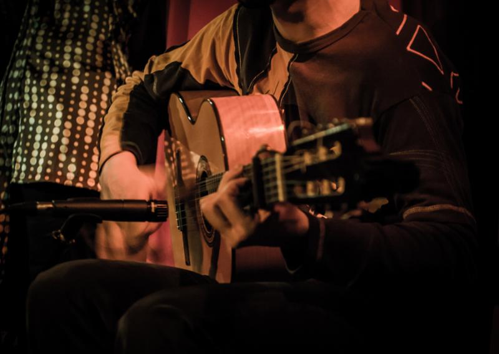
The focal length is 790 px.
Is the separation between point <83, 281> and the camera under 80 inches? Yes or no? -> yes
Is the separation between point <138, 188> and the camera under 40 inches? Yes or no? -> no
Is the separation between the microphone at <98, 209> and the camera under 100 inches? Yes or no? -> yes
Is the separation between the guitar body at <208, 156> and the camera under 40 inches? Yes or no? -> no
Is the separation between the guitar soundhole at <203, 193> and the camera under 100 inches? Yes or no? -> yes
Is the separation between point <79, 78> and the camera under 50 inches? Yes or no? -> no
